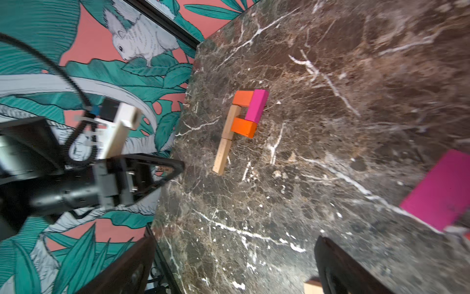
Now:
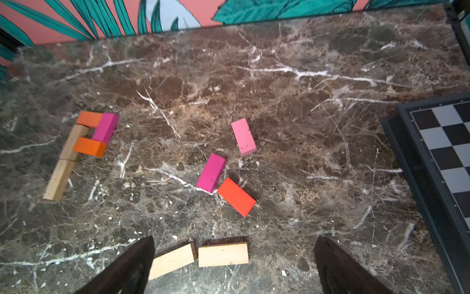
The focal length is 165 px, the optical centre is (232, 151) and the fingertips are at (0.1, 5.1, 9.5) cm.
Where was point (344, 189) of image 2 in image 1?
out of view
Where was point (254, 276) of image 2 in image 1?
out of view
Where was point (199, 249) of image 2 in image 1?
out of view
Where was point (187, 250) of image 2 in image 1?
out of view
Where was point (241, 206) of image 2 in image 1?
out of view
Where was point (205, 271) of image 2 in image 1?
out of view
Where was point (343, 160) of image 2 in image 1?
out of view
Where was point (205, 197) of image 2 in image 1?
[417, 231]
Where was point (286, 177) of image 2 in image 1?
out of view
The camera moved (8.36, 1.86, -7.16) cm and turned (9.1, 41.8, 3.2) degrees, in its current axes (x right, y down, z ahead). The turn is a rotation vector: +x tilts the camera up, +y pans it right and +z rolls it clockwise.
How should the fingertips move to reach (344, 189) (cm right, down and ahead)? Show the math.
In image 1: out of view, so can't triangulate
Depth by eye: about 26.1 cm
Right of the camera: about 17.8 cm
Down from the camera: about 5.7 cm
Offset = (right, down, depth) - fingertips = (17.8, 5.7, 26.1) - (0.1, 5.1, 9.5) = (17.7, 0.6, 16.6) cm
Between the fingers? no
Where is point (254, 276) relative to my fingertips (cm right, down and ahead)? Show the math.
In image 1: out of view, so can't triangulate
Depth by eye: about 24.3 cm
Right of the camera: about 3.3 cm
Down from the camera: about 17.3 cm
Offset = (right, down, depth) - fingertips = (3.3, 17.3, 24.3) - (0.1, 5.1, 9.5) = (3.2, 12.2, 14.8) cm
Between the fingers? no
